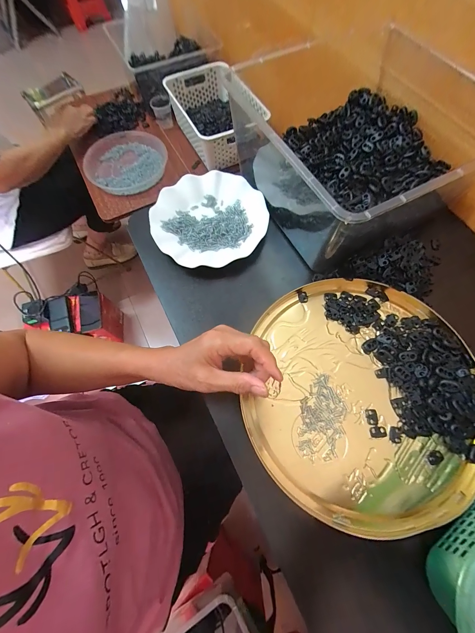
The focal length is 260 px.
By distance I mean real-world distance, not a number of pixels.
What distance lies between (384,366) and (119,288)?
4.037 ft

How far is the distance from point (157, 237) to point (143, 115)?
71.3 centimetres

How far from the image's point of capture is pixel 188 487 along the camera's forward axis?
44.5cm

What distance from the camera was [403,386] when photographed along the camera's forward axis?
32.5 centimetres

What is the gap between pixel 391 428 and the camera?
31.2 cm

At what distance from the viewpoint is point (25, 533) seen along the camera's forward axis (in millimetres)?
190

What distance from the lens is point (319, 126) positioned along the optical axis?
461 mm

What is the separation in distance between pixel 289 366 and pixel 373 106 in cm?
46.5

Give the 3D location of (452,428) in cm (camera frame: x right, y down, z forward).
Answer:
(24.8, 12.9, 30.0)

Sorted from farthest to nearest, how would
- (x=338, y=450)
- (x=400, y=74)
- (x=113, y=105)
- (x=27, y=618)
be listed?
(x=113, y=105) → (x=400, y=74) → (x=338, y=450) → (x=27, y=618)

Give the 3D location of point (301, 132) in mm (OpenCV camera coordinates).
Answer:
(112, -323, 456)

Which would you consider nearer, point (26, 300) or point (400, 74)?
point (400, 74)

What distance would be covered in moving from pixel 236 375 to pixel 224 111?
2.682 feet

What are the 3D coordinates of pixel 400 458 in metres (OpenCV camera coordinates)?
(0.188, 0.164, 0.301)

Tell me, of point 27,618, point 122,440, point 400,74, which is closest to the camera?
point 27,618

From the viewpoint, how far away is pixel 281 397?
1.073 feet

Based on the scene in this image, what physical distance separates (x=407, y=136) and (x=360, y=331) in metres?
0.335

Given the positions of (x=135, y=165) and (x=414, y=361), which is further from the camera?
(x=135, y=165)

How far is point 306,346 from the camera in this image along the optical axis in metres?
0.352

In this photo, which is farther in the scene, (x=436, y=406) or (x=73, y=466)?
(x=436, y=406)

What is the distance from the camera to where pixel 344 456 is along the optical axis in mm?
303

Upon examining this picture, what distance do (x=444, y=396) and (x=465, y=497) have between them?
0.345 feet

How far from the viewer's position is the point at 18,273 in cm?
94.6
